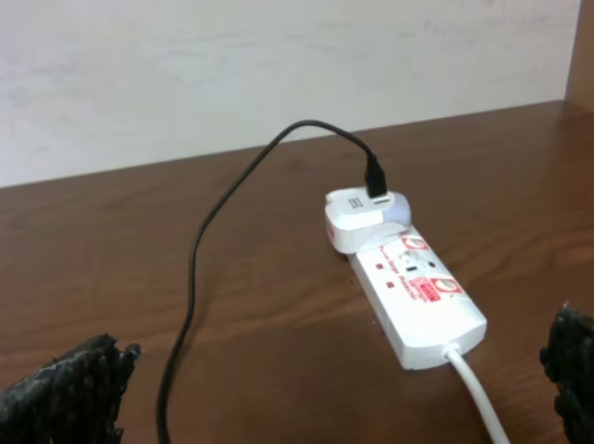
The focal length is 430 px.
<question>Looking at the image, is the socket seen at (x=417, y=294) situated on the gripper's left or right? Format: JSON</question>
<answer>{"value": "right"}</answer>
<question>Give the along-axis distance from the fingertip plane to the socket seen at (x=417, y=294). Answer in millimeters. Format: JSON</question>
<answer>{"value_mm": 177}</answer>
